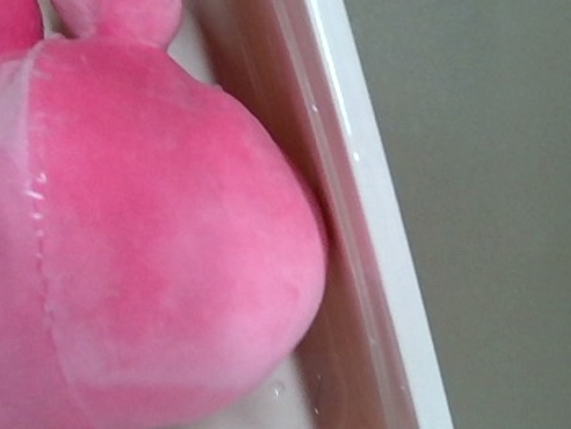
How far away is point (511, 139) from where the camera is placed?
1.146ft

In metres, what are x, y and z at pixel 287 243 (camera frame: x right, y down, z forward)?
(0.001, 0.010, 0.225)

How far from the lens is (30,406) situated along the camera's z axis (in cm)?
19.7

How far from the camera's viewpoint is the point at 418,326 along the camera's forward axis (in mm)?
211

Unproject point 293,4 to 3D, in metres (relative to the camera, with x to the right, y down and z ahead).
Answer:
(0.003, -0.070, 0.211)

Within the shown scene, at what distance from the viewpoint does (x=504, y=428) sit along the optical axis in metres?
0.369

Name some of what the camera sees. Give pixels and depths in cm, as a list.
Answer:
- tub (354,171): 20.2 cm
- toy (90,270): 19.0 cm

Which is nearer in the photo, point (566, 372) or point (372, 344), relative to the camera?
point (372, 344)

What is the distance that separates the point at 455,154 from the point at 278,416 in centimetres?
17.3

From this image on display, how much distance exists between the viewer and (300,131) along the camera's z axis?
0.879ft

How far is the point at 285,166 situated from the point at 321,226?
0.028m

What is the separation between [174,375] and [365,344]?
0.289ft

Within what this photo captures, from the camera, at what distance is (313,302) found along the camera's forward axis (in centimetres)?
24.0

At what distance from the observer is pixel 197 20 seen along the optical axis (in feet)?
1.075

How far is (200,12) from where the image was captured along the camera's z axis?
0.327m

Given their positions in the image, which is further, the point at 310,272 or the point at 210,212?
the point at 310,272

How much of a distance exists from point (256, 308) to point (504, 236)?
0.194 meters

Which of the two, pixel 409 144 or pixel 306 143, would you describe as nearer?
pixel 306 143
